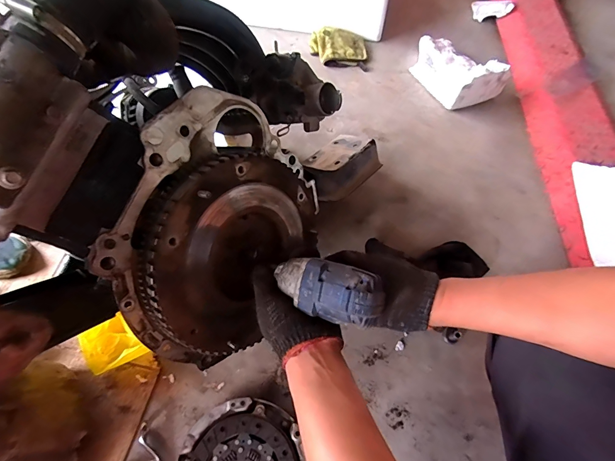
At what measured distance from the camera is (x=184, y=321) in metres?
0.365

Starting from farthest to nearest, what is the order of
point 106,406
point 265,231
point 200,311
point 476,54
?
point 476,54, point 106,406, point 265,231, point 200,311

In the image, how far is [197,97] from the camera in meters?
0.357

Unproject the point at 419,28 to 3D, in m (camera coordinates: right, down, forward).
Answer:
(0.393, -0.707, 1.149)

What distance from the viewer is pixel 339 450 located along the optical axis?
281mm

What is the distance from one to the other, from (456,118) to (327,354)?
940 millimetres

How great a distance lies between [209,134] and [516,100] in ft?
3.557

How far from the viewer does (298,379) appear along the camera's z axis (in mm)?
327

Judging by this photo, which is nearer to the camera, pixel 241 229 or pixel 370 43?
pixel 241 229

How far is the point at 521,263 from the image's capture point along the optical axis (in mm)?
781

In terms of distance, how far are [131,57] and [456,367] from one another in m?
0.740

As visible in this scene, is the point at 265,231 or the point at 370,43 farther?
the point at 370,43

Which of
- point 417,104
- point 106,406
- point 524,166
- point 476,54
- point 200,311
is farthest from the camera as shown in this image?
point 476,54

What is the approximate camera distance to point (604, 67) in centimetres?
115.2

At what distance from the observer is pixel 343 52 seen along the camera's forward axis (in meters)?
1.123

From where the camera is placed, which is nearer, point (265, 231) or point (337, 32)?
point (265, 231)

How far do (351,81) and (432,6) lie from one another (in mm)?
466

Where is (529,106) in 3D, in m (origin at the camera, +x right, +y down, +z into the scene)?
(0.687, -0.384, 1.015)

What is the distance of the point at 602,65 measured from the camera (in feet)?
3.799

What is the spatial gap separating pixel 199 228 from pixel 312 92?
0.298 meters

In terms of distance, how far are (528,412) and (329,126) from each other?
0.838 meters

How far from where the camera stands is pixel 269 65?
1.634ft

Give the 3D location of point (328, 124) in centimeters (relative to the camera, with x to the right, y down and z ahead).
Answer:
(6.3, -32.1, 99.9)
